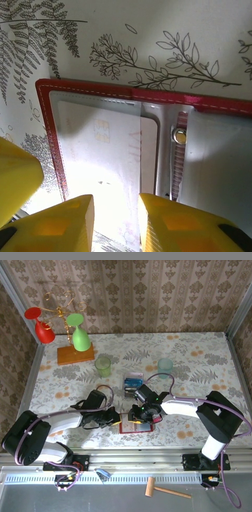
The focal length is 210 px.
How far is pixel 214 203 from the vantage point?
0.083 metres

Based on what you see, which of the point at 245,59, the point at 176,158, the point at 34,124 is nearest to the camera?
the point at 245,59

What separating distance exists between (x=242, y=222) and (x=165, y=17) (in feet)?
0.262

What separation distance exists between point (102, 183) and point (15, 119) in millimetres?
86

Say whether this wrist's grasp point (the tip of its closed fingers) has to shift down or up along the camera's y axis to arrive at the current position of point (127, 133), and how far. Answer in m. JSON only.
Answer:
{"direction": "up", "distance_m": 0.032}

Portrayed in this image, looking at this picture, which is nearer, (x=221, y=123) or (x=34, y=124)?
(x=221, y=123)

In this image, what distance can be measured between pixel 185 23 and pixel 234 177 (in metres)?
0.055

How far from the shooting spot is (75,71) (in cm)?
9.9

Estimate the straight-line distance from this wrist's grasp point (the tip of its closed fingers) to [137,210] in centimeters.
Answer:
2.3

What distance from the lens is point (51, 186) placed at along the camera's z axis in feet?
0.534

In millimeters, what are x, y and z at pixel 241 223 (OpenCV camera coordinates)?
(44, 37, 80)

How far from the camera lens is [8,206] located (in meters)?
0.096

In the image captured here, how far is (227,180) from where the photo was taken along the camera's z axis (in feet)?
0.247

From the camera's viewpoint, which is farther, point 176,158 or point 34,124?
point 34,124

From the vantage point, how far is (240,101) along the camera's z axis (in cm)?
6.8

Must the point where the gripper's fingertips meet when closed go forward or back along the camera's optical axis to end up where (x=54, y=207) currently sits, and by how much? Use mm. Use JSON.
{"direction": "back", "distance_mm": 17}

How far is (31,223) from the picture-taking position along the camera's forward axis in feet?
0.211

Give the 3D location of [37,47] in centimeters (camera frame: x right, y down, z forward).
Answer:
(-4.8, -4.2, 10.6)

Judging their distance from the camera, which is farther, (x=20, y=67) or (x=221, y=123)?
(x=20, y=67)

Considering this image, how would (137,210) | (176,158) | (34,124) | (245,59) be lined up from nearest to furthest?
(245,59), (176,158), (137,210), (34,124)

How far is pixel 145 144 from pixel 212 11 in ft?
0.175

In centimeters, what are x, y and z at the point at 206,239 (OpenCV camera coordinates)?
(2.3, 3.2, 5.9)

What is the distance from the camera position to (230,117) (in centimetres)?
6.9

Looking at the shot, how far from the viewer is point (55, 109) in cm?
11.3

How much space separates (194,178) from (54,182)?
0.115 m

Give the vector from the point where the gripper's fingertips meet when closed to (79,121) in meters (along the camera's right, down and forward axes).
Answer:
(-0.020, -0.038, 0.012)
